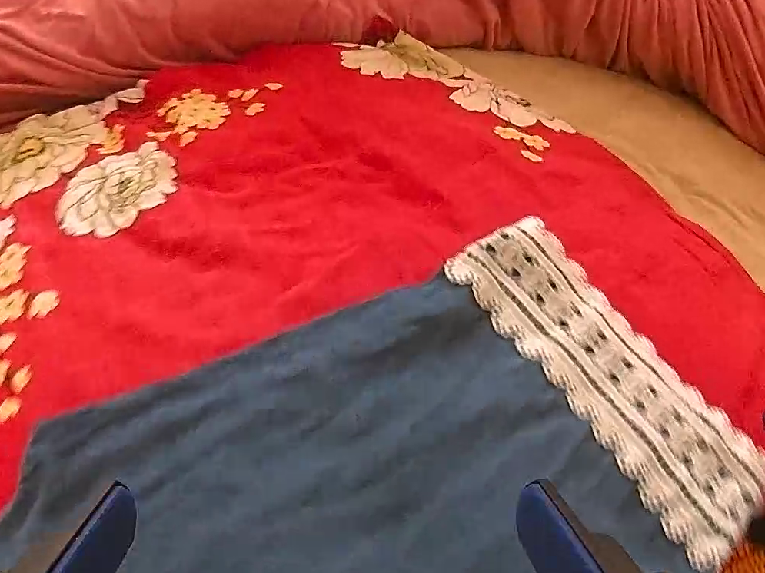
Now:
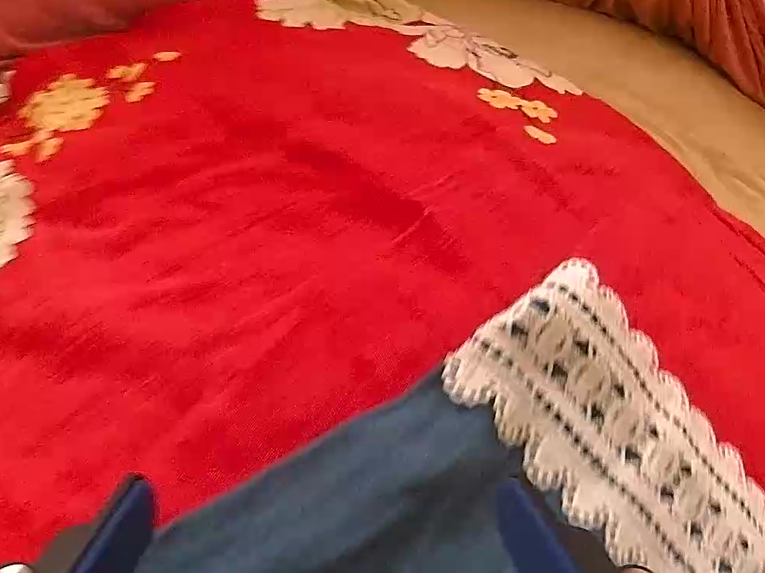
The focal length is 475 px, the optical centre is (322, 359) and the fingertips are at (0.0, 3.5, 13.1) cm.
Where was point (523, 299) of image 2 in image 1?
[493, 233]
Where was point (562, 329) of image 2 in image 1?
[516, 248]
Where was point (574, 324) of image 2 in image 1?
[524, 246]
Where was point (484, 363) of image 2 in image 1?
[467, 263]
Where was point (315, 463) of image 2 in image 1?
[366, 307]
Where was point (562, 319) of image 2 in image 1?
[516, 242]
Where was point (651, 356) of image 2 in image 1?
[580, 274]
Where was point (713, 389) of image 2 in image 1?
[635, 306]
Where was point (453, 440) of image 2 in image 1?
[448, 300]
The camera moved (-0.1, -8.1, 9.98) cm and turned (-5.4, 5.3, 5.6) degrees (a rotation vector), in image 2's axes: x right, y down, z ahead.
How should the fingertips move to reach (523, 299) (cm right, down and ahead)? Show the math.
In image 1: (493, 233)
Lens distortion: too large to triangulate
Depth by eye ~ 14.3 cm
Right of the camera ~ 6.5 cm
Down from the camera ~ -1.9 cm
Offset = (right, down, depth) - fingertips = (6.5, -1.9, 14.3) - (0.0, 3.5, 13.1) = (6.5, -5.4, 1.2) cm
Between the fingers? no
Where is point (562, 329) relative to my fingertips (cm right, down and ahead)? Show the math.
In image 1: (516, 248)
Lens distortion: too large to triangulate
Depth by eye ~ 13.8 cm
Right of the camera ~ 7.7 cm
Down from the camera ~ -1.0 cm
Offset = (right, down, depth) - fingertips = (7.7, -1.0, 13.8) - (0.0, 3.5, 13.1) = (7.7, -4.5, 0.7) cm
Between the fingers? no
